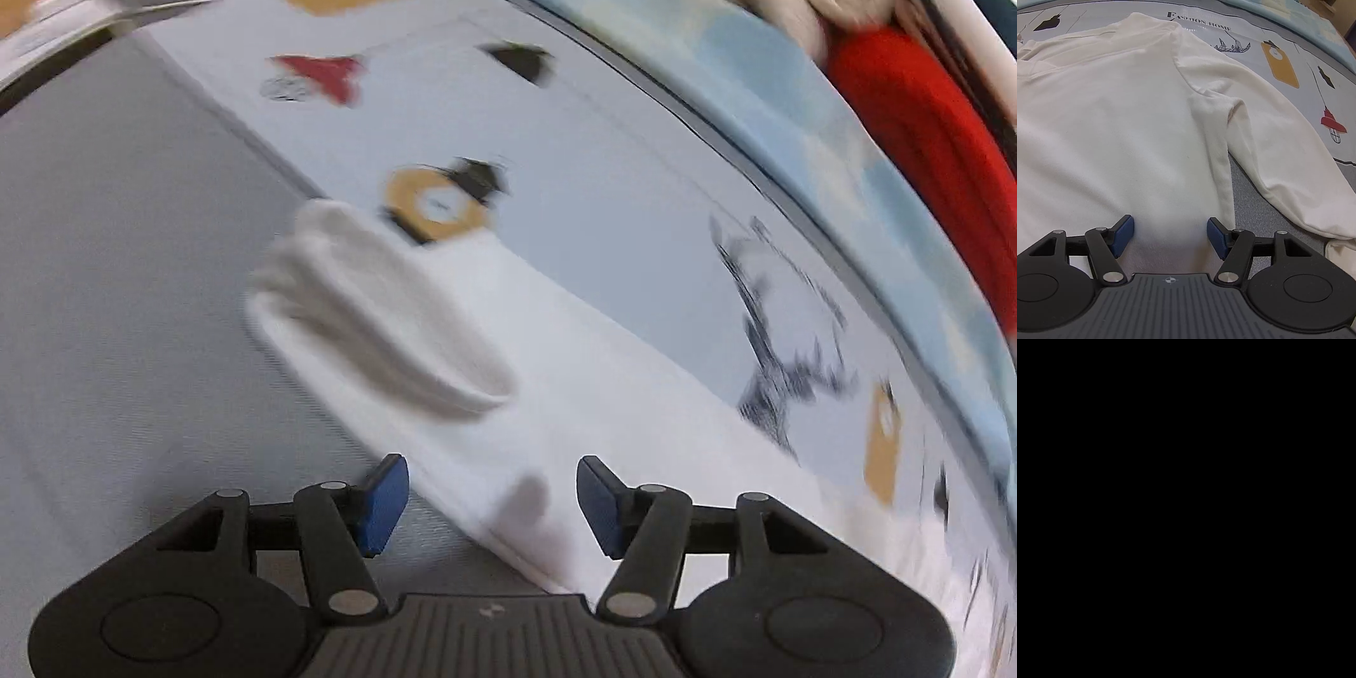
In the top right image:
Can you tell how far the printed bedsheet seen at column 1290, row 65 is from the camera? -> 29.7 centimeters
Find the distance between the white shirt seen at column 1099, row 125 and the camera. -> 16.7 centimeters
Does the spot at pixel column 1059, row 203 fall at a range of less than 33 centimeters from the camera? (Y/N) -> Y
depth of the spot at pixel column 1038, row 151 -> 14.4 centimeters
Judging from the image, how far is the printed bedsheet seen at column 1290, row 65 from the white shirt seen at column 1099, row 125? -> 35.0 centimeters
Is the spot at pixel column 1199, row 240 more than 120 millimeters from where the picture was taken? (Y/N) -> Y
